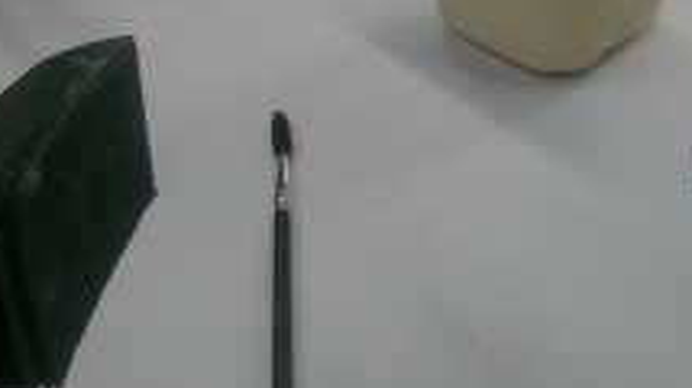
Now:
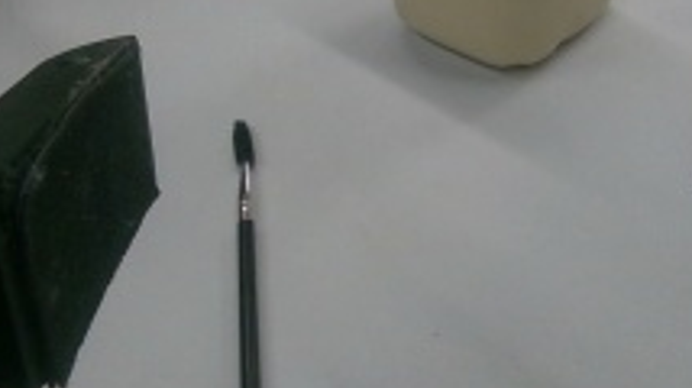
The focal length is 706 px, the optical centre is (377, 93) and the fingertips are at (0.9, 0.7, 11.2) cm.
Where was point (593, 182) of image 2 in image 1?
[633, 192]
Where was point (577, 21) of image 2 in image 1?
[623, 30]
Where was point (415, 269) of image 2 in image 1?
[449, 270]
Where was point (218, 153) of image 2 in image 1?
[256, 143]
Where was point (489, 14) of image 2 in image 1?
[536, 19]
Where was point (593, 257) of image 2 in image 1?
[627, 266]
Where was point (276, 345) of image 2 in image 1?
[308, 338]
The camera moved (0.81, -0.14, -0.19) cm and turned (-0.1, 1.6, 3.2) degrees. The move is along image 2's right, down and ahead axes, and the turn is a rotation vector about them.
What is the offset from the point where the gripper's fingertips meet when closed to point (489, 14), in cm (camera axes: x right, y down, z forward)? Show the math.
In image 1: (536, 19)
Lens distortion: small
With the camera's turn undone = (536, 19) rotated by (0.1, -1.6, -3.2) degrees = (511, 10)
Parallax in x = 511 - 489 = 22 px
Pixels from centre = 511 - 377 = 134 px
Depth = (focal length * move right - pixels from centre * move ahead) / parallax = (706 * 0.81 - 134 * (-0.19)) / 22 = (571.86 - (-25.46)) / 22 = 597.32 / 22 = 27.2 cm
Right of the camera = (x - centre x) * depth / focal length = (489 - 377) * 27.2 / 706 = 4.3 cm
Down from the camera = (y - centre y) * depth / focal length = (14 - 93) * 27.2 / 706 = -3.0 cm
From the fingertips = (right, down, depth) - fingertips = (4.3, -3.0, 27.2) - (0.9, 0.7, 11.2) = (3.4, -3.7, 16.0) cm
Between the fingers? no
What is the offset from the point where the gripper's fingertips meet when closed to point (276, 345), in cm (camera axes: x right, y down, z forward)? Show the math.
In image 1: (308, 338)
Lens distortion: small
With the camera's turn undone = (308, 338) rotated by (0.1, -1.6, -3.2) degrees = (302, 341)
Parallax in x = 302 - 276 = 26 px
Pixels from centre = 302 - 377 = -75 px
Depth = (focal length * move right - pixels from centre * move ahead) / parallax = (706 * 0.81 - (-75) * (-0.19)) / 26 = (571.86 - 14.25) / 26 = 557.61 / 26 = 21.4 cm
Right of the camera = (x - centre x) * depth / focal length = (276 - 377) * 21.4 / 706 = -3.1 cm
Down from the camera = (y - centre y) * depth / focal length = (345 - 93) * 21.4 / 706 = 7.6 cm
From the fingertips = (right, down, depth) - fingertips = (-3.1, 7.6, 21.4) - (0.9, 0.7, 11.2) = (-4.0, 6.9, 10.2) cm
Between the fingers? no
